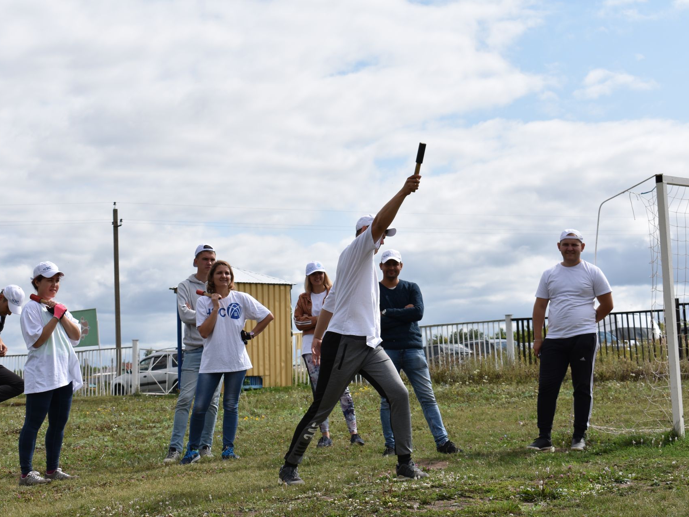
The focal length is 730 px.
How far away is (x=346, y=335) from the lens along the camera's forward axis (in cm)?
541

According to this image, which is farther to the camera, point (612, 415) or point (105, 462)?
point (612, 415)

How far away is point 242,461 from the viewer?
726 centimetres

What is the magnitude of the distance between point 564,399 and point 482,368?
14.7ft

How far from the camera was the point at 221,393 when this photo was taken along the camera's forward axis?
16854mm

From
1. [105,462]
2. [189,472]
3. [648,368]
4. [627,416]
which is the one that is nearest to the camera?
[189,472]

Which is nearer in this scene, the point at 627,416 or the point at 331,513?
the point at 331,513

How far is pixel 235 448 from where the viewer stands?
8.48 m

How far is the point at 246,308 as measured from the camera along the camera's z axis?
7.59m

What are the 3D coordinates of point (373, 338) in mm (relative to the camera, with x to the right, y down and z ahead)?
(218, 596, 5462)

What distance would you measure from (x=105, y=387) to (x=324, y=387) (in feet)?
52.7

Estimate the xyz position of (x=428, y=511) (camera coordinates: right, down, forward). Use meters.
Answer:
(0.50, 1.53, 4.45)

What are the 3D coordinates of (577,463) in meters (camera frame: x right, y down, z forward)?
(1.94, 1.71, 6.16)

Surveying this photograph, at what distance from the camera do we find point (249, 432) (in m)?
9.99

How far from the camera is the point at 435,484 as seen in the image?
200 inches

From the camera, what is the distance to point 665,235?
7806 mm

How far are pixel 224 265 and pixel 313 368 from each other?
1.59 m

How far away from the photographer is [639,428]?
8.48 meters

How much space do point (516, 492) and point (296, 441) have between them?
165 cm

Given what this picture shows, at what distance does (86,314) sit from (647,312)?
16.6 meters

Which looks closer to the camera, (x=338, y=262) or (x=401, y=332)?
(x=338, y=262)

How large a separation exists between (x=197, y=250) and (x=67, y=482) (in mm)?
2629

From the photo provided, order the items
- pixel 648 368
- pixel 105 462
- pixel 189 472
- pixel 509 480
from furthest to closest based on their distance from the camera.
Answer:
pixel 648 368, pixel 105 462, pixel 189 472, pixel 509 480
